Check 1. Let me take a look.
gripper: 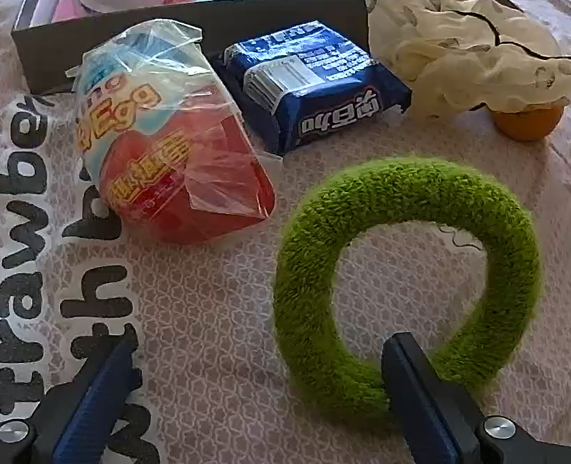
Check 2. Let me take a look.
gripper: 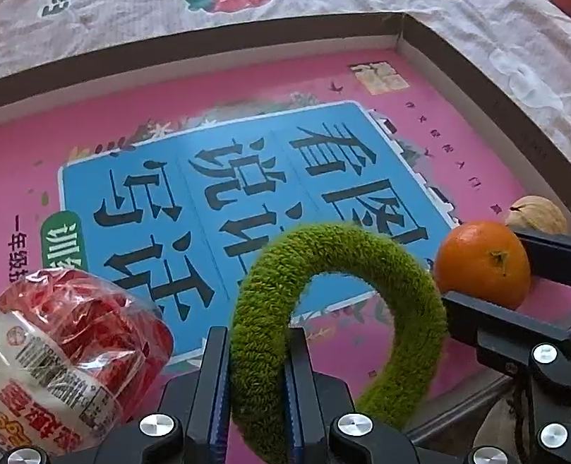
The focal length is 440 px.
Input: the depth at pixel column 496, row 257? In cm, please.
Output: The camera is separated from pixel column 496, row 257 by 14.5 cm.
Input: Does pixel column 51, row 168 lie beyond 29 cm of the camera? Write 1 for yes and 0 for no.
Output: 0
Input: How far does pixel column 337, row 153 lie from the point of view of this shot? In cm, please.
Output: The camera is separated from pixel column 337, row 153 by 21.8 cm.
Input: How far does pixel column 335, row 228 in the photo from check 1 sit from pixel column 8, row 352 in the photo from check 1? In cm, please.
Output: Pixel column 335, row 228 in the photo from check 1 lies at a distance from pixel column 8, row 352 in the photo from check 1 of about 10.0 cm.
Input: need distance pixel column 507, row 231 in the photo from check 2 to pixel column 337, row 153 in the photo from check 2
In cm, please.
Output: Pixel column 507, row 231 in the photo from check 2 and pixel column 337, row 153 in the photo from check 2 are 9.7 cm apart.
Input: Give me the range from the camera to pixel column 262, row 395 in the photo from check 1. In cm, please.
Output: Along the camera's viewing axis, pixel column 262, row 395 in the photo from check 1 is 11.4 cm out.
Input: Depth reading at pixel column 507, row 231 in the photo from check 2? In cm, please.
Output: The range from the camera to pixel column 507, row 231 in the photo from check 2 is 15.0 cm.
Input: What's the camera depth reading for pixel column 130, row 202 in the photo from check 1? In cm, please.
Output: The camera's distance to pixel column 130, row 202 in the photo from check 1 comes out to 11.6 cm.
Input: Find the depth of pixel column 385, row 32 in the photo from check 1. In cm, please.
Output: The z-distance from the camera to pixel column 385, row 32 in the photo from check 1 is 16.1 cm.
